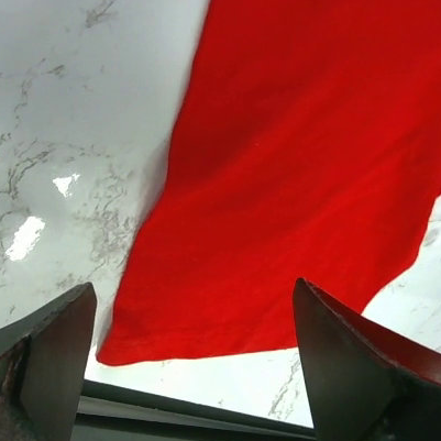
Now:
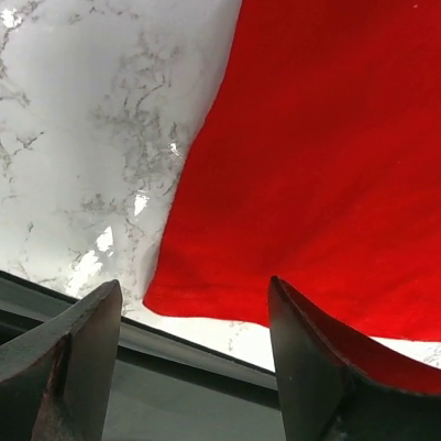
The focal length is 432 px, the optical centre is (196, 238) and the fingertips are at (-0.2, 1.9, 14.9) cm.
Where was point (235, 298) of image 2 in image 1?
[168, 340]
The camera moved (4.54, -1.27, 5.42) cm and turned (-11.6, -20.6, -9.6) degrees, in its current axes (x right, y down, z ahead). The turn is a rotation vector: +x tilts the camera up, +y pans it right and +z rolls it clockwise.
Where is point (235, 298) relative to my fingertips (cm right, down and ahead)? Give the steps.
Match in image 1: (168, 340)
Lens distortion: small
Without the rotation = (168, 340) rotated by (11.6, 20.6, 9.6) degrees = (316, 259)
Parallax in x = 316 - 235 = 81 px
Pixels from centre = 316 - 196 = 120 px
Depth = (focal length × move right - pixels from centre × move ahead) / parallax = (432 × 4.54 - 120 × 5.42) / 81 = (1961.28 - 650.4) / 81 = 1310.88 / 81 = 16.2 cm
Right of the camera = (x - centre x) × depth / focal length = (235 - 196) × 16.2 / 432 = 1.5 cm
Down from the camera = (y - centre y) × depth / focal length = (298 - 238) × 16.2 / 432 = 2.2 cm
From the fingertips = (right, down, depth) - fingertips = (1.5, 2.2, 16.2) - (-0.2, 1.9, 14.9) = (1.7, 0.3, 1.3) cm
Between the fingers? maybe
